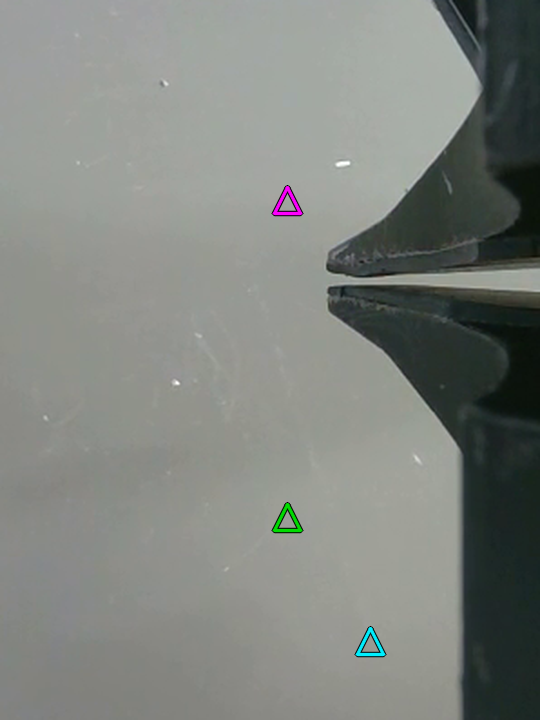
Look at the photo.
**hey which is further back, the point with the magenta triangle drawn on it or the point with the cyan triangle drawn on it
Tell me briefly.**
My answer is the point with the magenta triangle drawn on it.

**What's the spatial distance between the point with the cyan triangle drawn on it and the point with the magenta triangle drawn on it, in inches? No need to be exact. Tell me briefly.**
Around 7 inches.

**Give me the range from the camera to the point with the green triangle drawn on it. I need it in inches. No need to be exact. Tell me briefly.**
About 9 inches.

